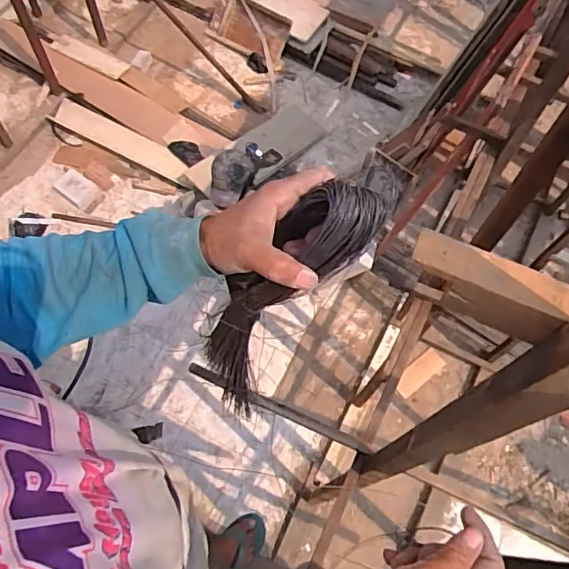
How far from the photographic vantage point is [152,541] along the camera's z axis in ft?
1.478

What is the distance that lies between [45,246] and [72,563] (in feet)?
0.914

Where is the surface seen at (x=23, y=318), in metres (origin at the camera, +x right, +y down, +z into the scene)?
(-0.241, 0.032, 0.495)

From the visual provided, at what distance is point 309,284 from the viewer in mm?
403

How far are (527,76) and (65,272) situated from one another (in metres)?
2.205

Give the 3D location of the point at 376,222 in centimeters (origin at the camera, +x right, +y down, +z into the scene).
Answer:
(6.4, -4.3, 37.2)

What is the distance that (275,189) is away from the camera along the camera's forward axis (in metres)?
0.429

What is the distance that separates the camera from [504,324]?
1.988 feet

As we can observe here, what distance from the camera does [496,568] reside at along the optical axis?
0.401 m

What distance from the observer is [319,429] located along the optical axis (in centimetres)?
157.6

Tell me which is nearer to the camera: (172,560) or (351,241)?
(351,241)

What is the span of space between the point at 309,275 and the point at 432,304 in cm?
147.9

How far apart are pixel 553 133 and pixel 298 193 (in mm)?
914

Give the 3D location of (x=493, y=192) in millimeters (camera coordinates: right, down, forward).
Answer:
(793, -352, 2044)

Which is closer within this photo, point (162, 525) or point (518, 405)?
point (162, 525)

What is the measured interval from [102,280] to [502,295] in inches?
16.13

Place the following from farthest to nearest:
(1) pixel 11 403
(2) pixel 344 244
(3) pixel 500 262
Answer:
(3) pixel 500 262, (2) pixel 344 244, (1) pixel 11 403

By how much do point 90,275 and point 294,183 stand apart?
199 millimetres

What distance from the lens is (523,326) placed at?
0.596 meters

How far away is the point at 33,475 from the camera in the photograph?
307 mm

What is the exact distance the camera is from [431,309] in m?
1.816

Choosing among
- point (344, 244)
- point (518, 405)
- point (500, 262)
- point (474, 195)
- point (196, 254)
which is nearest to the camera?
point (344, 244)

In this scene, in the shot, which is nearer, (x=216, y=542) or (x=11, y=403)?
(x=11, y=403)
